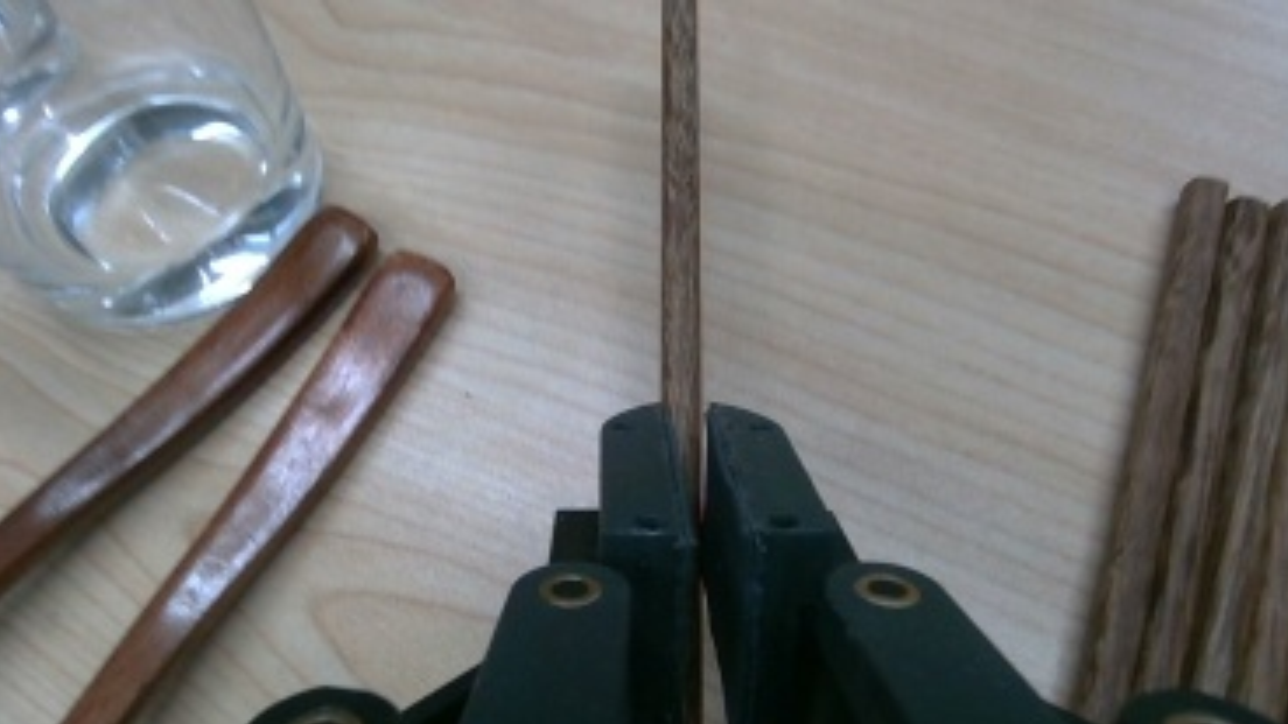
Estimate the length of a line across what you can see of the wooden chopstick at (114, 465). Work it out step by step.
Actual size ≈ 1.1 cm
Endpoints: (92, 442), (135, 487)
Apparent size = √((135 - 92)² + (487 - 442)²) = 62 px
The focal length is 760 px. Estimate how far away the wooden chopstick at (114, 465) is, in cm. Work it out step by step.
Distance = focal length · actual size / apparent size = 760 · 1.1 / 62 = 13.5 cm
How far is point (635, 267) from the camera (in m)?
0.152
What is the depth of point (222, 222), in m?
0.147
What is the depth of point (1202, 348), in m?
0.132
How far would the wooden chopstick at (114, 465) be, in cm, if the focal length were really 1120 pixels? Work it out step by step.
Distance = focal length · actual size / apparent size = 1120 · 1.1 / 62 = 19.9 cm
